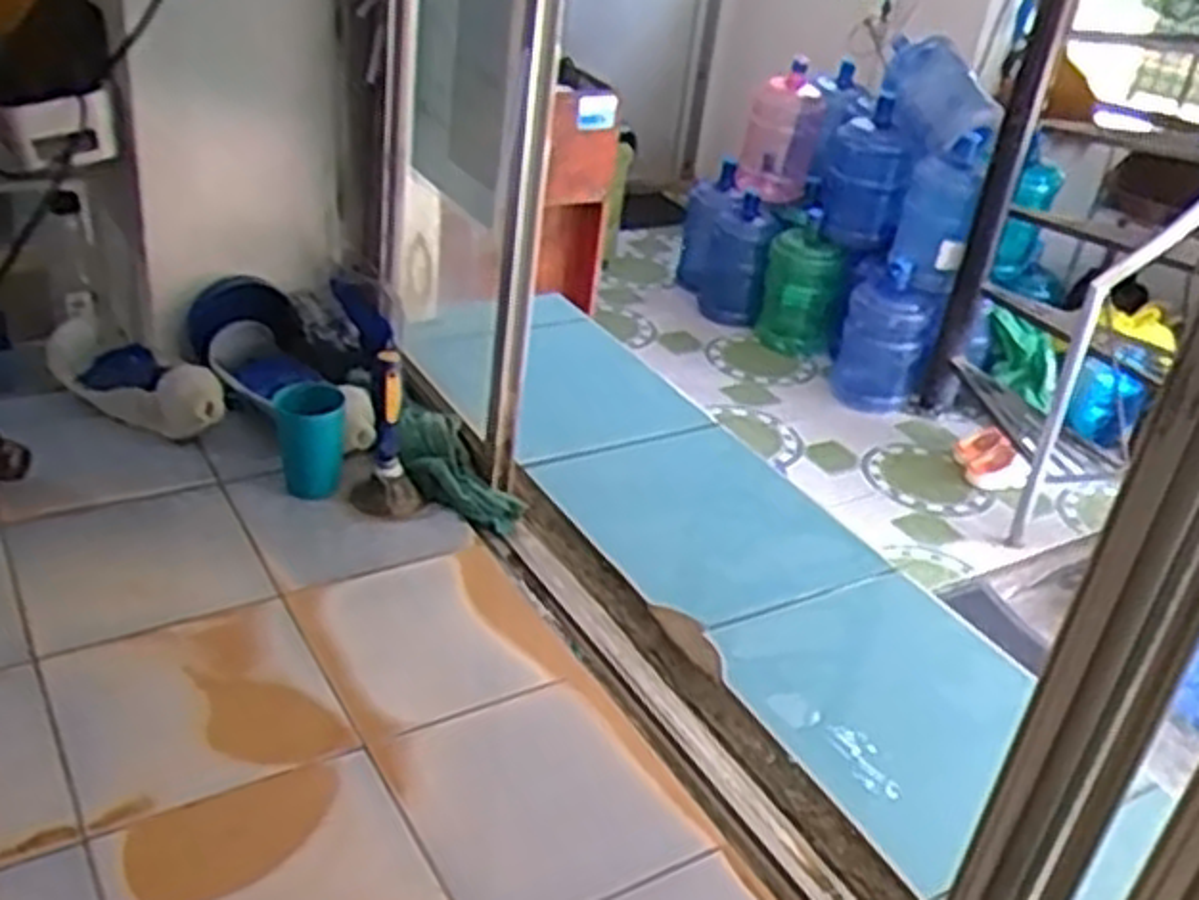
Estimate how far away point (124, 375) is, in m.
1.22
